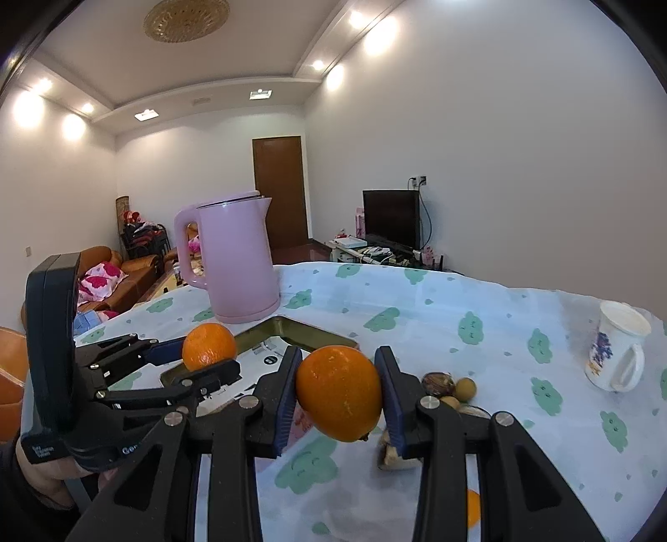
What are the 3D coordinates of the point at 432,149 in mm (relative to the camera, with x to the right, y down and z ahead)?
(673, -982, 1534)

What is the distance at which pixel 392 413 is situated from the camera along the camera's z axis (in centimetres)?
8.0

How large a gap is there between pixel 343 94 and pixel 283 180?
2008 millimetres

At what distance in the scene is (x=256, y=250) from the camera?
0.431 meters

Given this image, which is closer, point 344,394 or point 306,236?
point 344,394

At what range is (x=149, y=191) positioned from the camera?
3.254 metres

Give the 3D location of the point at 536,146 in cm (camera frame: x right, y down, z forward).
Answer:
(99.3, -70.2, 83.6)

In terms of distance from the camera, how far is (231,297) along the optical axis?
0.428 metres

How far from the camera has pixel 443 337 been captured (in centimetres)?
35.2

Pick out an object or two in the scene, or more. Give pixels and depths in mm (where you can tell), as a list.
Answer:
- smaller oval orange (340,392): 89 mm
- white flowered mug (617,352)
- tray (321,336): 323 mm

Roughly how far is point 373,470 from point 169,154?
481.6 cm

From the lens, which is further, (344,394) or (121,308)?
(121,308)

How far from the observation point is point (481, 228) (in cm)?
133.7

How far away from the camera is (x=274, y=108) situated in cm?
363.0

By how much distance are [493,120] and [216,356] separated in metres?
1.622

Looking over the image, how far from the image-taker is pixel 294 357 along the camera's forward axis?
0.110m

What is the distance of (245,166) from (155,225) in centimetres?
180.0

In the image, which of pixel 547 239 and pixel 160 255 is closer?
pixel 547 239
